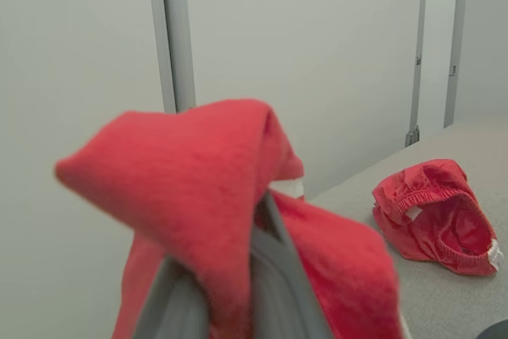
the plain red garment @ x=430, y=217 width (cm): 10.7
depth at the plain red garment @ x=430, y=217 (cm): 48.1
